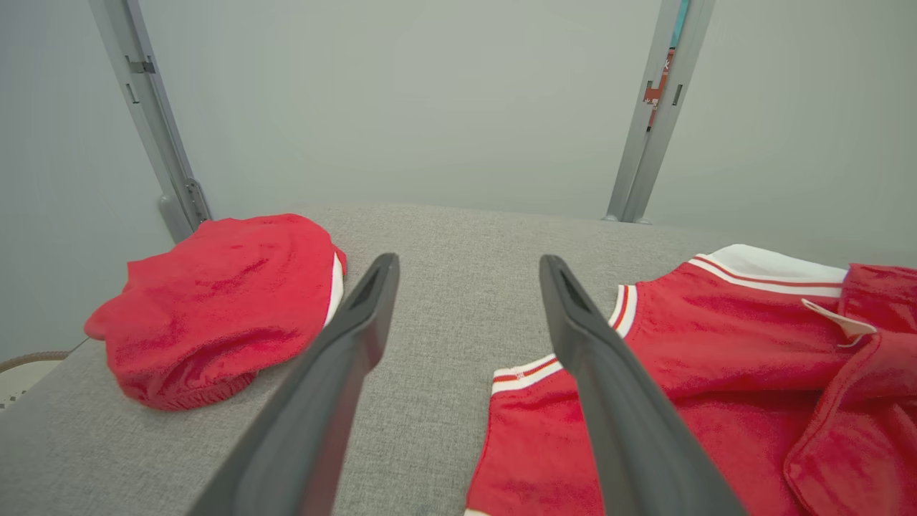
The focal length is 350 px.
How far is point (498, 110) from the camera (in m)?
0.64
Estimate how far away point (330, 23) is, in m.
0.60
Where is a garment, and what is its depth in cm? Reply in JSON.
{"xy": [224, 305], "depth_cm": 22.3}
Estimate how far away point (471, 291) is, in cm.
28.6
